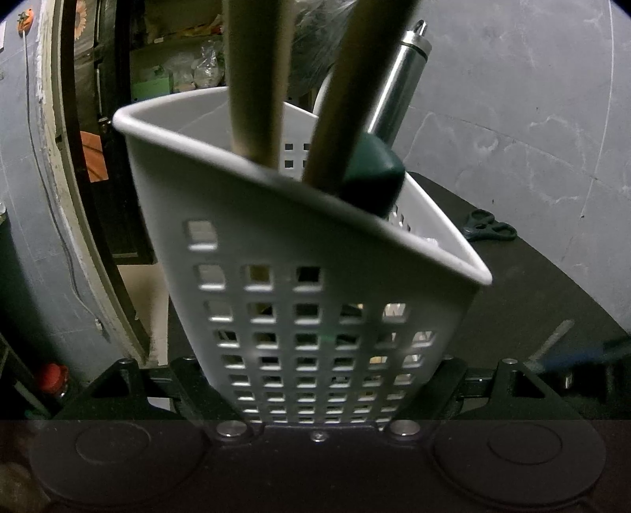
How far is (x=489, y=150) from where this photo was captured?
1.400 feet

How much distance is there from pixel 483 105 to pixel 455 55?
0.125 meters

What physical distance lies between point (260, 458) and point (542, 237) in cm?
49.6

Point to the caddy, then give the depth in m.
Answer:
(299, 252), 0.062 m

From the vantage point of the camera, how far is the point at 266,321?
0.075 meters

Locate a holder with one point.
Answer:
(315, 284)

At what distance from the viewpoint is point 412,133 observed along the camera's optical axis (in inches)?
23.47

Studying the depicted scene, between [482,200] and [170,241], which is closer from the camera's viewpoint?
[170,241]

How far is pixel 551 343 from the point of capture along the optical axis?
21.3cm

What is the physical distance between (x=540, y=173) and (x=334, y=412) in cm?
46.3

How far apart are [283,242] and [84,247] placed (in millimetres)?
892

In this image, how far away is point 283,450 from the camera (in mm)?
52

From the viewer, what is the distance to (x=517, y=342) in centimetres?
21.6

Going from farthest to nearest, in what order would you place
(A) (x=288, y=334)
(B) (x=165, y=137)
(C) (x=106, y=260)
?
(C) (x=106, y=260) → (A) (x=288, y=334) → (B) (x=165, y=137)

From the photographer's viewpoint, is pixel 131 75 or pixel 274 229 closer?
pixel 274 229

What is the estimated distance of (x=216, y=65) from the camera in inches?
49.12

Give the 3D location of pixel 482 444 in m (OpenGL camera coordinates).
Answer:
(0.033, -0.035, -0.048)

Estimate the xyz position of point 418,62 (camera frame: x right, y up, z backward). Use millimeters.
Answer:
(60, 133, -142)

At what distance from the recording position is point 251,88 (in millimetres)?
42
